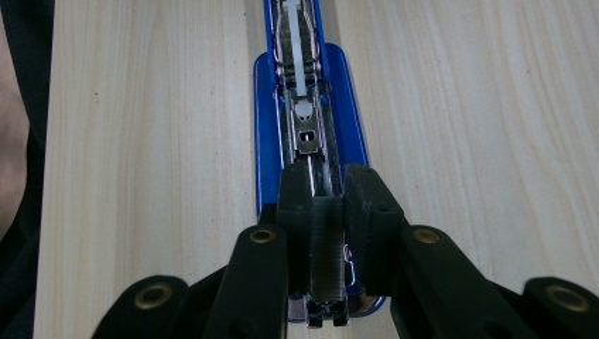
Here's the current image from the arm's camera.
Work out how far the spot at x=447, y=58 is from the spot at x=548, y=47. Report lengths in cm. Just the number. 5.2
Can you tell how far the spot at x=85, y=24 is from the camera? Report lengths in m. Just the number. 0.185
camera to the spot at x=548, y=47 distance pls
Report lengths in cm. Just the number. 15.9
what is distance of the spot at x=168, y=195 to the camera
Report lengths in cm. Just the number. 16.1
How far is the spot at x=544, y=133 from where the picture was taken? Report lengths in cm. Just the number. 15.1
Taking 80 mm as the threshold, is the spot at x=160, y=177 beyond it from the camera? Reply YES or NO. YES
